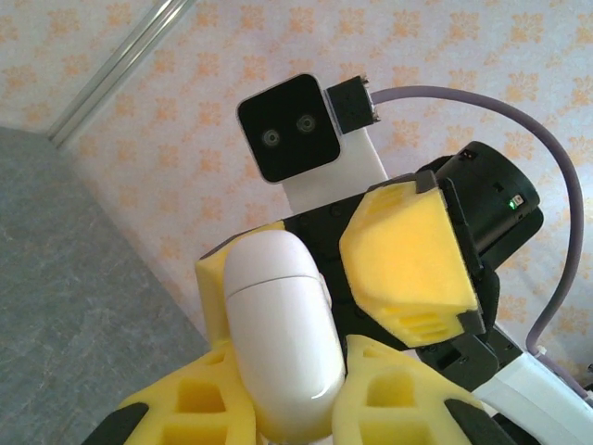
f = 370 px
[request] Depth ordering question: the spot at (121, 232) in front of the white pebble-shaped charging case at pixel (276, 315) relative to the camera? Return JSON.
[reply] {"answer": false}
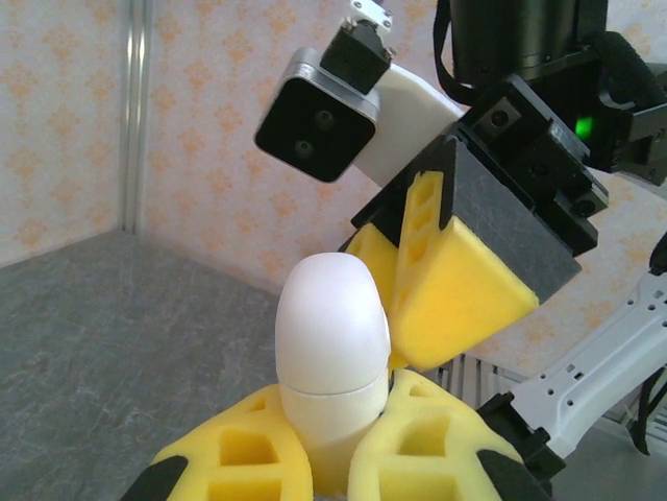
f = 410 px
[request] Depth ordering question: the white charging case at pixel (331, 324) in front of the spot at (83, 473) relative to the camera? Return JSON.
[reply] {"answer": true}
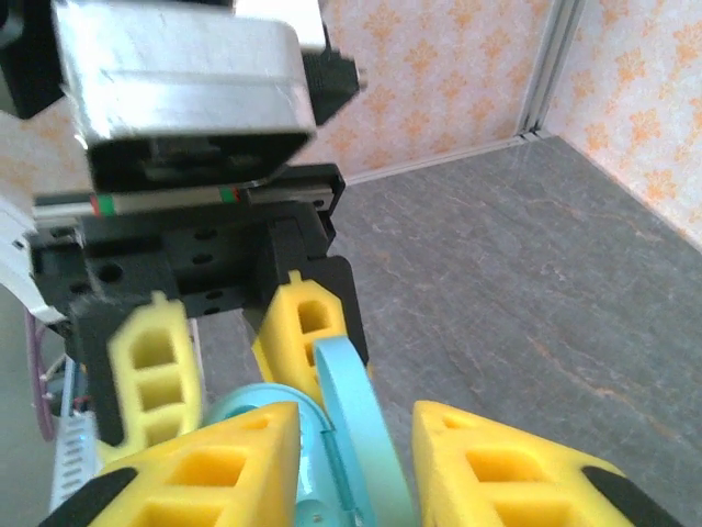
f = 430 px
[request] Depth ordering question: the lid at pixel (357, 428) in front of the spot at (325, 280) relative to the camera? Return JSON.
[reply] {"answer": true}
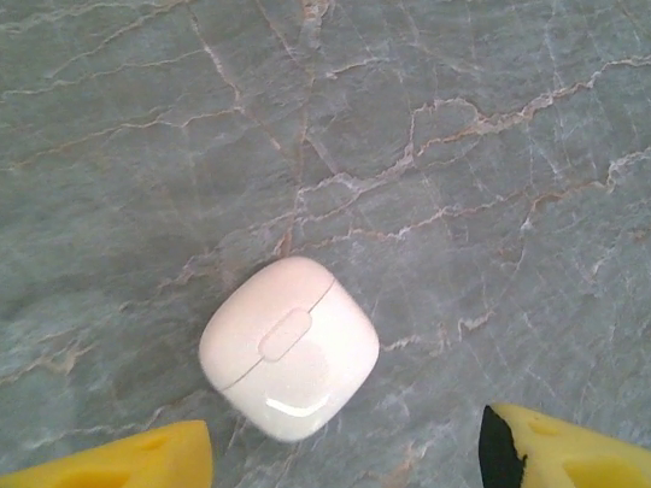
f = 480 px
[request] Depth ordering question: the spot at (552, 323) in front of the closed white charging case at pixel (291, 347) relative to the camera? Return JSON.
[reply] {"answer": false}
